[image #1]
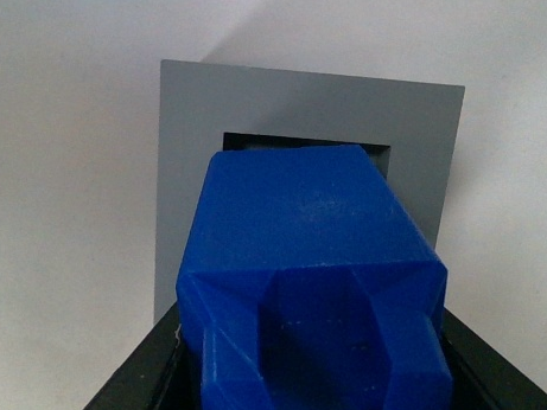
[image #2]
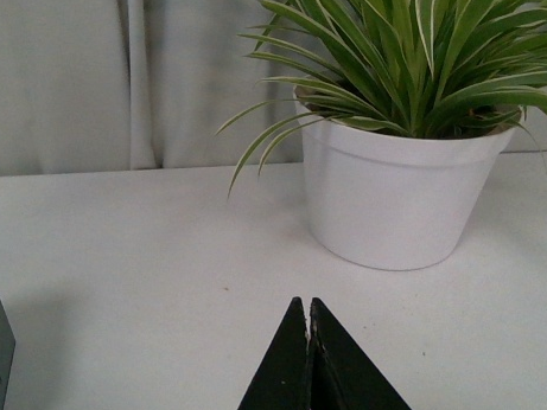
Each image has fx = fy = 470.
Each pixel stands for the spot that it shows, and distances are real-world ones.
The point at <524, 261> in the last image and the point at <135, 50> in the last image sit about 16.3 in from each other.
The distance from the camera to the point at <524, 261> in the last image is 17.0 in.
